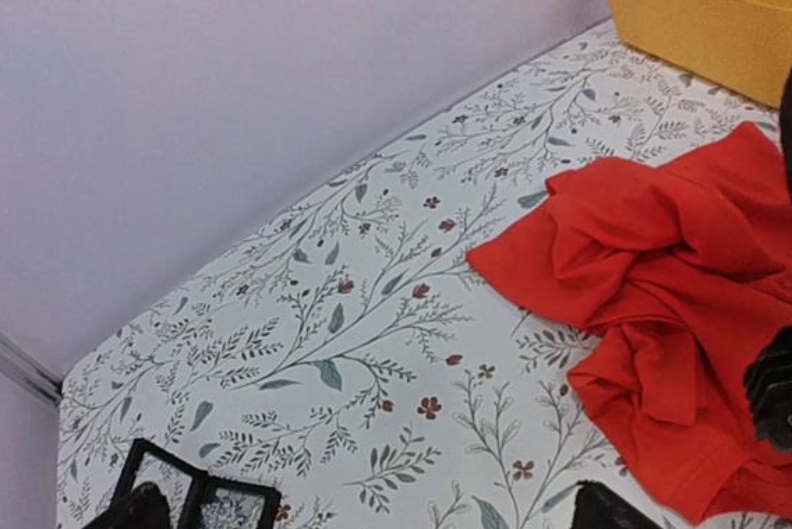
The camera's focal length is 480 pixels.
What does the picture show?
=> A crumpled red cloth lies on a white surface with a floral pattern, with part of a yellow object behind it and black gripper parts at the edges.
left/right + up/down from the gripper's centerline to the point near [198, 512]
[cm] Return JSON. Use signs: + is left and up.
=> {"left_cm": 12.9, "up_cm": -20.7}
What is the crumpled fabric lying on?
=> A floral-patterned surface
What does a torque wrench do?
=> It tightens a bolt or nut to a specific torque.
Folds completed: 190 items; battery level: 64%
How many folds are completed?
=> 190 items
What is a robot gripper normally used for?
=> Grasping and holding objects
